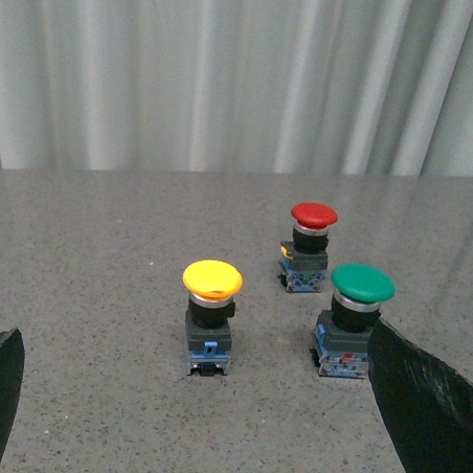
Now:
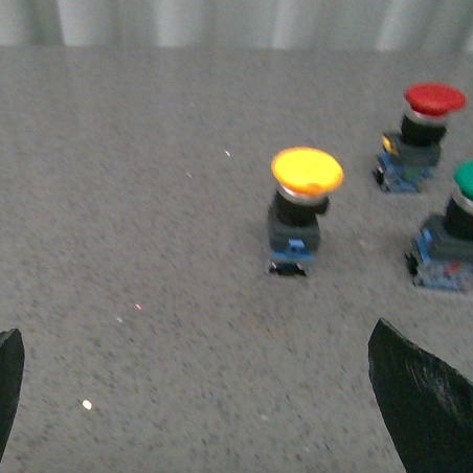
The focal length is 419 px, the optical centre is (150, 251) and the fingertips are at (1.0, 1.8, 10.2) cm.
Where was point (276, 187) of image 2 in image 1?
[189, 294]
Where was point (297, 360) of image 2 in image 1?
[220, 458]
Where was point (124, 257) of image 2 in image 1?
[52, 368]
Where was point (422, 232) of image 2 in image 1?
[318, 327]
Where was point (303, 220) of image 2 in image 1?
[216, 323]
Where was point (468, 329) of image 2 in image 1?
[367, 413]
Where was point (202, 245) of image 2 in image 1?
[128, 351]
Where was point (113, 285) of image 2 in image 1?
[41, 396]
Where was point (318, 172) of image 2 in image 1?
[221, 279]
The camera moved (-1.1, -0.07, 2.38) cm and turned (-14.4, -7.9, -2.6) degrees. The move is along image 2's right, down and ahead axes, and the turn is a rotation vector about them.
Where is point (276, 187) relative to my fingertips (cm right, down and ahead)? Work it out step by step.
In image 1: (189, 294)
Lens distortion: small
With the camera's turn undone = (189, 294) rotated by (14.4, 7.9, 2.6) degrees = (249, 191)
Disparity in x = 249 − 276 = -27 px
Pixels from centre = 249 − 150 = 99 px
Depth = (focal length × move right − pixels from centre × move ahead) ÷ disparity = (419 × (-1.1) − 99 × 2.38) ÷ (-27) = (-460.9 − 235.62) ÷ (-27) = -696.52 ÷ (-27) = 25.8 cm
Right of the camera = (x − centre x) × depth ÷ focal length = (276 − 150) × 25.8 ÷ 419 = 7.8 cm
Down from the camera = (y − centre y) × depth ÷ focal length = (187 − 251) × 25.8 ÷ 419 = -3.9 cm
From the fingertips = (right, down, depth) − fingertips = (7.8, -3.9, 25.8) − (1.0, 1.8, 10.2) = (6.8, -5.7, 15.6) cm
Is that point where the fingertips would close? no
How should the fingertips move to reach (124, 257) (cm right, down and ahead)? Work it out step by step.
In image 1: (52, 368)
Lens distortion: small
With the camera's turn undone = (52, 368) rotated by (14.4, 7.9, 2.6) degrees = (111, 255)
Disparity in x = 111 − 124 = -13 px
Pixels from centre = 111 − 150 = -39 px
Depth = (focal length × move right − pixels from centre × move ahead) ÷ disparity = (419 × (-1.1) − (-39) × 2.38) ÷ (-13) = (-460.9 − (-92.82)) ÷ (-13) = -368.08 ÷ (-13) = 28.3 cm
Right of the camera = (x − centre x) × depth ÷ focal length = (124 − 150) × 28.3 ÷ 419 = -1.8 cm
Down from the camera = (y − centre y) × depth ÷ focal length = (257 − 251) × 28.3 ÷ 419 = 0.4 cm
From the fingertips = (right, down, depth) − fingertips = (-1.8, 0.4, 28.3) − (1.0, 1.8, 10.2) = (-2.8, -1.4, 18.1) cm
Is that point where the fingertips would close? no
